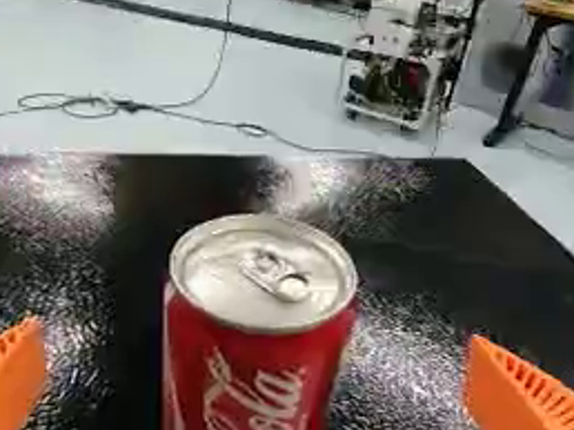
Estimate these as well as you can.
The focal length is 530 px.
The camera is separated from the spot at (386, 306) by 33cm.
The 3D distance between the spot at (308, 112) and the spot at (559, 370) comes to 274cm.
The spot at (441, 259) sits 37cm from the camera.
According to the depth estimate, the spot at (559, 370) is 29cm from the camera.
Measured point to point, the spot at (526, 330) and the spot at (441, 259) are 7cm apart.
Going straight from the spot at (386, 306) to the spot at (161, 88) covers 284cm.
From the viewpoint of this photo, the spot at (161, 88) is 295cm away.
